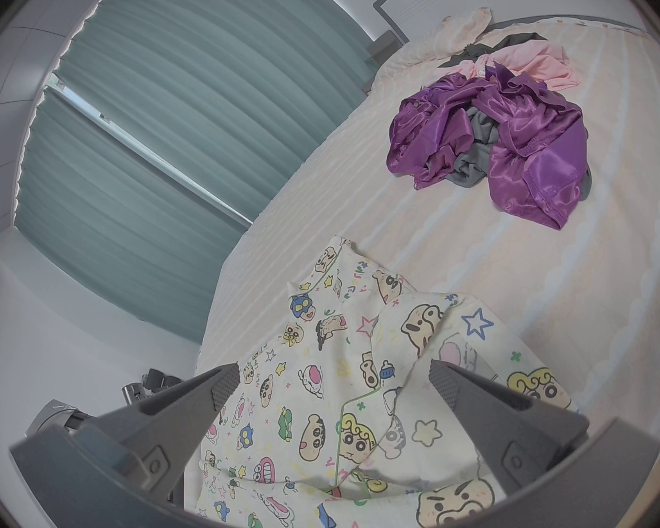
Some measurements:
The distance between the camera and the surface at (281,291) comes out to 439 mm.
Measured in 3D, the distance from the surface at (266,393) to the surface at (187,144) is 1615 mm.
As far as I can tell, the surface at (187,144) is 1108 mm from the camera.
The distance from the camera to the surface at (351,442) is 147 mm.
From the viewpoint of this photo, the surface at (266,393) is 287 mm away.
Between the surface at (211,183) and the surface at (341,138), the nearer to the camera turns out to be the surface at (341,138).
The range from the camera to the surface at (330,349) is 231 mm.
